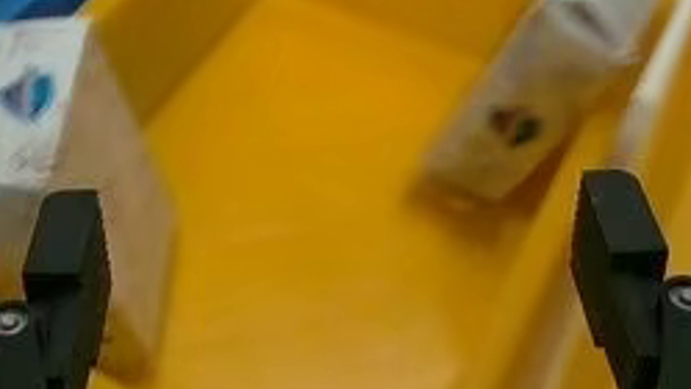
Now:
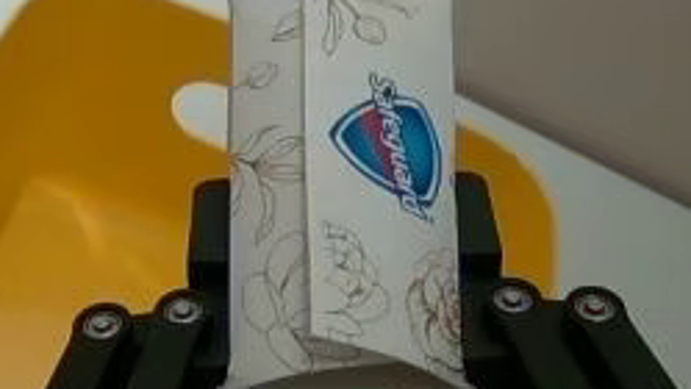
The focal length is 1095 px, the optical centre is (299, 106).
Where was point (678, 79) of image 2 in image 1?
out of view
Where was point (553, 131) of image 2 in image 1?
out of view
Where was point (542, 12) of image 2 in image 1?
out of view
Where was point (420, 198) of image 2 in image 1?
moved
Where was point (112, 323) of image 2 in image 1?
on the gripper
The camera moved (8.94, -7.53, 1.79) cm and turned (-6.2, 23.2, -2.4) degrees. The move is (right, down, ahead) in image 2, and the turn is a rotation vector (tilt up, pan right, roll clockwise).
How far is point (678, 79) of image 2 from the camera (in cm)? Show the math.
Match in image 1: out of view, so can't triangulate
Depth ≈ 51.0 cm
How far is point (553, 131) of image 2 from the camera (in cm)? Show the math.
Match in image 1: out of view, so can't triangulate
Depth ≈ 56.7 cm
